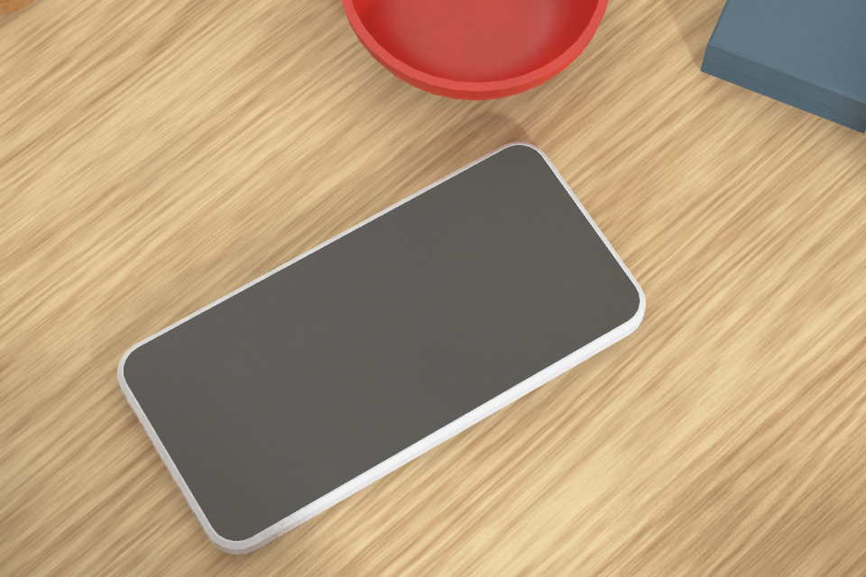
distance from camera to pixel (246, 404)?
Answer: The camera is 22.9in from pixel (246, 404).
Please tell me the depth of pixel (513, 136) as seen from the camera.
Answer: 24.8in or so.
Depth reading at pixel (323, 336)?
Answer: Around 23.3in.
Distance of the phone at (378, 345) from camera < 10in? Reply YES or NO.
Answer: NO
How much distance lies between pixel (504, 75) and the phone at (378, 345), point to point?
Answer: roughly 4.0in
